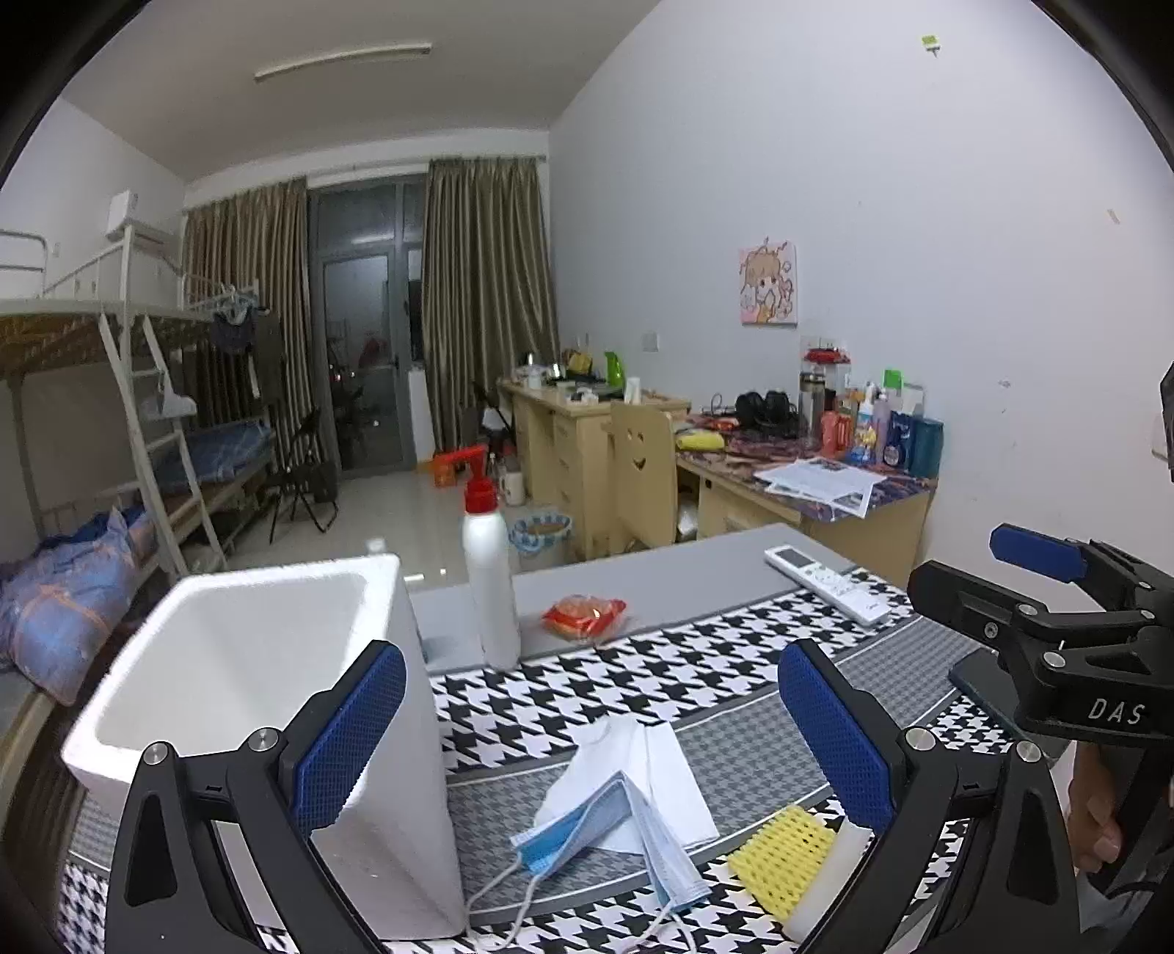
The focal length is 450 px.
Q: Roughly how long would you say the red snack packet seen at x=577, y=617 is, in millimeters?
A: around 74 mm
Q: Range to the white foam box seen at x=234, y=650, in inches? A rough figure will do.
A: around 9 in
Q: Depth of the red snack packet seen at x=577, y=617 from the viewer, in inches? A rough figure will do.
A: around 17 in
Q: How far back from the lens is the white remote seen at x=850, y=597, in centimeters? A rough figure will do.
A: around 45 cm
